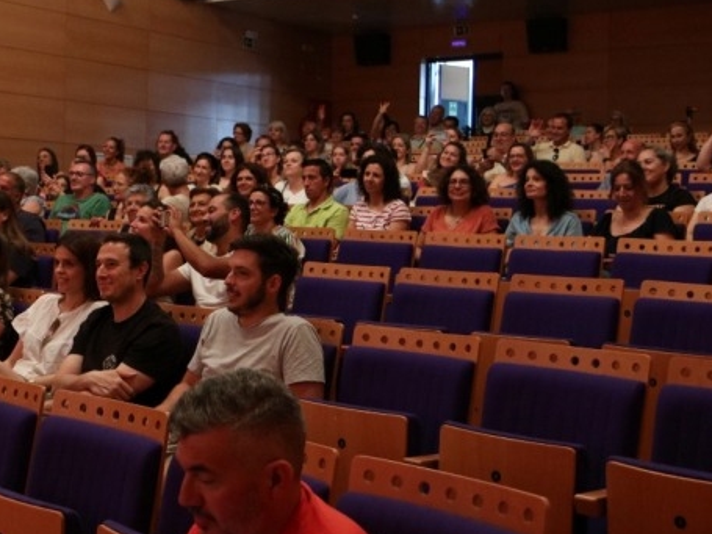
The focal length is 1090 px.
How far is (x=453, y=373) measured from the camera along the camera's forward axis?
252 cm

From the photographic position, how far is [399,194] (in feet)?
16.3

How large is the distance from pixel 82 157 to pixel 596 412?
14.7 ft

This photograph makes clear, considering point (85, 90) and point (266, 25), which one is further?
point (266, 25)

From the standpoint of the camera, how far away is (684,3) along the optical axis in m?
9.78

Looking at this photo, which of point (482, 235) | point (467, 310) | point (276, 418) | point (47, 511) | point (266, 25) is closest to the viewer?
point (276, 418)

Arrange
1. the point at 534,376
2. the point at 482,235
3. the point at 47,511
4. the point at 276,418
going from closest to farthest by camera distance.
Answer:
the point at 276,418 < the point at 47,511 < the point at 534,376 < the point at 482,235

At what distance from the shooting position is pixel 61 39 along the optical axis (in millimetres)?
8514

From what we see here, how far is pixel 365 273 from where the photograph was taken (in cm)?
373

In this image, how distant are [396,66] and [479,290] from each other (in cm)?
808

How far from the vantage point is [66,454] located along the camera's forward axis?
205 centimetres

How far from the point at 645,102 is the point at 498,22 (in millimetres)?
1587

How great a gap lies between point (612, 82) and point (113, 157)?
482 cm

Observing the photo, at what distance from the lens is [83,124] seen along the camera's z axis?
875cm

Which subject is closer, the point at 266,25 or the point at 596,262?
the point at 596,262

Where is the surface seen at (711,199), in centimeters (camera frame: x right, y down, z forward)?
(143, -28, 476)

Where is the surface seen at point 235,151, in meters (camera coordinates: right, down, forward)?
(-0.83, -0.80, 7.52)

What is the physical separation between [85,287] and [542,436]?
124 centimetres

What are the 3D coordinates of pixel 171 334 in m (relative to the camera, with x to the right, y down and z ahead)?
(-0.45, 0.16, 2.64)

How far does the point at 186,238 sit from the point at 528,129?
249 inches

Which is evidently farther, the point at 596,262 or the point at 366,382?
the point at 596,262

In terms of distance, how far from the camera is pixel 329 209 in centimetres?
486

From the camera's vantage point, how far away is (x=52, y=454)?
2.07 meters
